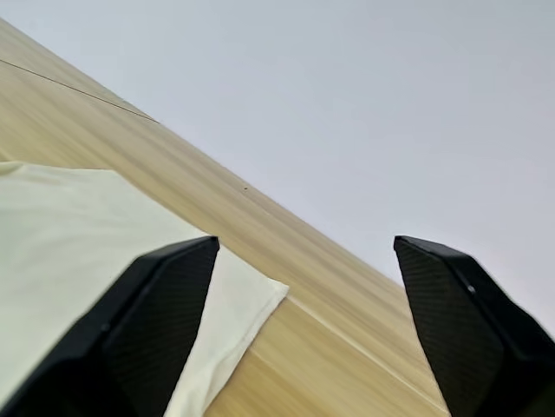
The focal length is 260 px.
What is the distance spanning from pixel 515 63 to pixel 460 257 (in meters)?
0.61

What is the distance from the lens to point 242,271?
33.3 cm

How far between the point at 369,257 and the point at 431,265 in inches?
20.76

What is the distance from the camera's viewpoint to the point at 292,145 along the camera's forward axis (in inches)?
22.63

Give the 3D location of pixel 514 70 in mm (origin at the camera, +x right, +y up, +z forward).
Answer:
(417, 273, 461)

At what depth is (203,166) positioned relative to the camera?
58.1cm

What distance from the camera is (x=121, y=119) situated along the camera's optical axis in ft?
1.82

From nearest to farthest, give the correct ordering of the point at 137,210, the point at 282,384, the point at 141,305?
the point at 141,305, the point at 282,384, the point at 137,210

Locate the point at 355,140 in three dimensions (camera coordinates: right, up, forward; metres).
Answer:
(0.155, 0.173, 0.543)

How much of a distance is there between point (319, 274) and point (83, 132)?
44.2 cm

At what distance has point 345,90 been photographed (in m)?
0.53

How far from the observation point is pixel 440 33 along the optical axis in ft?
1.57

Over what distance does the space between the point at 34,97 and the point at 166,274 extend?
55.1 cm

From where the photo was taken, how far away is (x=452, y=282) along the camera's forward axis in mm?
63

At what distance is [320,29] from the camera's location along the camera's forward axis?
0.52 meters

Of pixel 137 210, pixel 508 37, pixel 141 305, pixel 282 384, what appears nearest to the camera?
pixel 141 305

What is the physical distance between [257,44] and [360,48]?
20.9 cm

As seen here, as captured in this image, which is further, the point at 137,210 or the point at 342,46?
the point at 342,46

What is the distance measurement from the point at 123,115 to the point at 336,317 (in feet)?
1.97

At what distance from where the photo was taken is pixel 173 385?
2.91 inches

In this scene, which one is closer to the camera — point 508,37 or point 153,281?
point 153,281

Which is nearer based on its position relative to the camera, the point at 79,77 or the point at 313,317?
the point at 313,317

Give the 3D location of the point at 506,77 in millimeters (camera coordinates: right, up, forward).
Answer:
(406, 262, 466)
